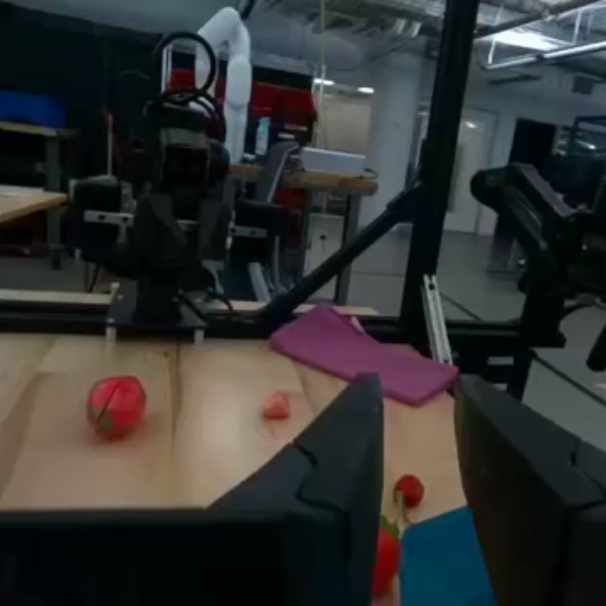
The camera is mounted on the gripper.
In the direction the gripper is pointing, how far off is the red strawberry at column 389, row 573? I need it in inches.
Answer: 6.5 inches from the fingertips.
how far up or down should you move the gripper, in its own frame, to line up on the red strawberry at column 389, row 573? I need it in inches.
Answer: You'd move 8.4 inches down.
